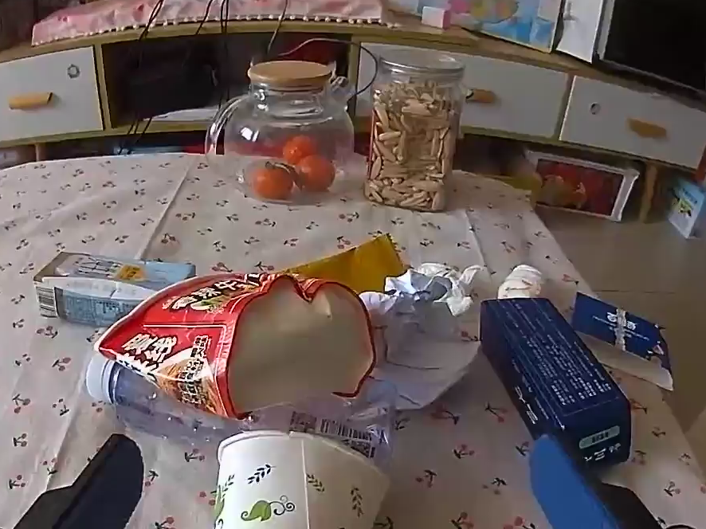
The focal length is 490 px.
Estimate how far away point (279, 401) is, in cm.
21.3
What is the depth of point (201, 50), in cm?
94.5
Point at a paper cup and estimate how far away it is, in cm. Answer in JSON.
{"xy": [300, 501], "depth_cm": 19.8}
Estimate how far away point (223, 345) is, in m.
0.195
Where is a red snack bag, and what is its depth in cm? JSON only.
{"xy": [229, 342], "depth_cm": 19.4}
